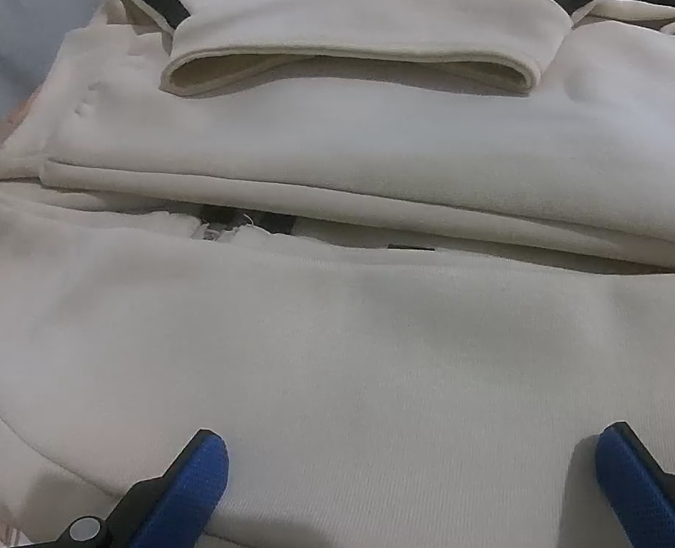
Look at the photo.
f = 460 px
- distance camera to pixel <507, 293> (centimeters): 12.2
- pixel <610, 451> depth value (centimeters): 8.7
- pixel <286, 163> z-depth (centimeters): 15.7
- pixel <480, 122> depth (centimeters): 15.5
